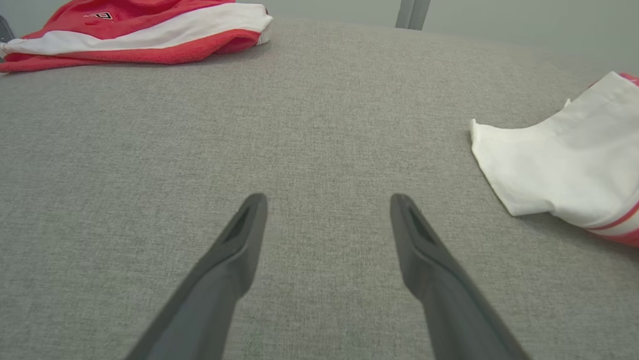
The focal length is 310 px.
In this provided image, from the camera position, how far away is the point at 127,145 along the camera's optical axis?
20.9cm

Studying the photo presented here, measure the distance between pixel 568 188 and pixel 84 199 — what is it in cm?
29.7

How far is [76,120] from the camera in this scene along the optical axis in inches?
8.82

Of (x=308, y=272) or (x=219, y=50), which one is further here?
(x=219, y=50)

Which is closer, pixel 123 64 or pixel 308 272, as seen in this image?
pixel 308 272

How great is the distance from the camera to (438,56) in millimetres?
353

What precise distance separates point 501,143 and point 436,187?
0.251 feet

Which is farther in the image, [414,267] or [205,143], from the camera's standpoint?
[205,143]

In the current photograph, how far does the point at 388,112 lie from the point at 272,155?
10.8 centimetres

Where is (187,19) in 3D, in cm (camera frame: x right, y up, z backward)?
(-12.3, 14.9, -28.6)

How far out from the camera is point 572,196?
185 mm

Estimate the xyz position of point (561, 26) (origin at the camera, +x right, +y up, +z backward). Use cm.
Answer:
(60.0, 38.2, -74.8)

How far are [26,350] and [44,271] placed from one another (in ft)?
0.124

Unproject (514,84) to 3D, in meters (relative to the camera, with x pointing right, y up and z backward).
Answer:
(0.201, 0.098, -0.316)

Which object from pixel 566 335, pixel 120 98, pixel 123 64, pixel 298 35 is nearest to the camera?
pixel 566 335

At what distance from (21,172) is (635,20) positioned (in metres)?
1.182

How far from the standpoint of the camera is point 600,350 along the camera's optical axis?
0.154 metres

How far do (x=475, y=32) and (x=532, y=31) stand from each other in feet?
0.473

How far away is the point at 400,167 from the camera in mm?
216

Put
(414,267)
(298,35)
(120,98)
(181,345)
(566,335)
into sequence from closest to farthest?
(181,345)
(414,267)
(566,335)
(120,98)
(298,35)

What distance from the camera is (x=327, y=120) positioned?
0.244 meters

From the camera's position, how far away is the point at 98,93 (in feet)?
0.819

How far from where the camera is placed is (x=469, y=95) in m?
0.291
